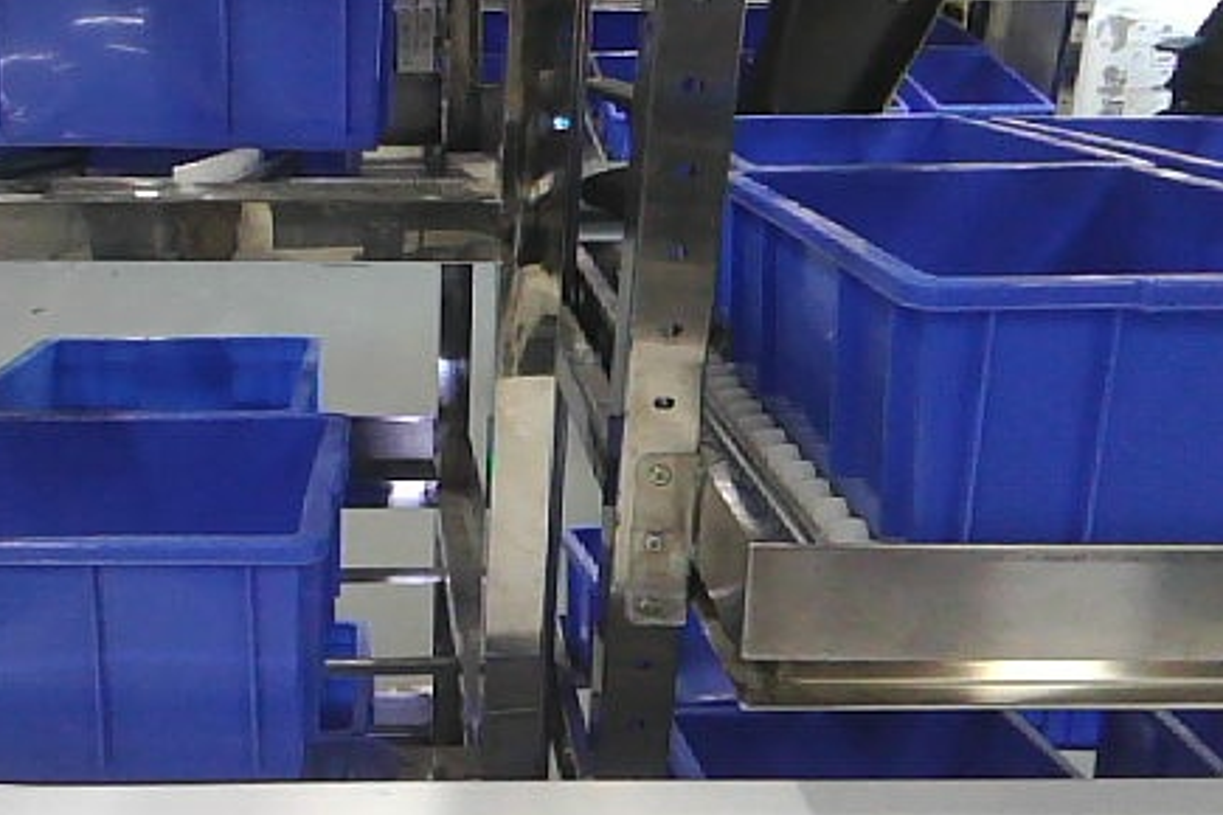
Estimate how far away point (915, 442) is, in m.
0.765
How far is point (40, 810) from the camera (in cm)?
82.2
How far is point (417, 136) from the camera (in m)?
1.497
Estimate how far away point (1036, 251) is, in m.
1.177
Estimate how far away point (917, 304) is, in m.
0.726
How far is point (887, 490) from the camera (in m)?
0.792
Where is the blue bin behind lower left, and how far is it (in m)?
(130, 372), 1.615 m
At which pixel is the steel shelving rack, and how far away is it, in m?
(783, 619), 0.770 m
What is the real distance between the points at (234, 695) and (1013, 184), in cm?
77.7
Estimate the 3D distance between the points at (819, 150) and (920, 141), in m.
0.117
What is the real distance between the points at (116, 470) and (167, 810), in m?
0.440
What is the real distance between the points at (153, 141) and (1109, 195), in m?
0.798
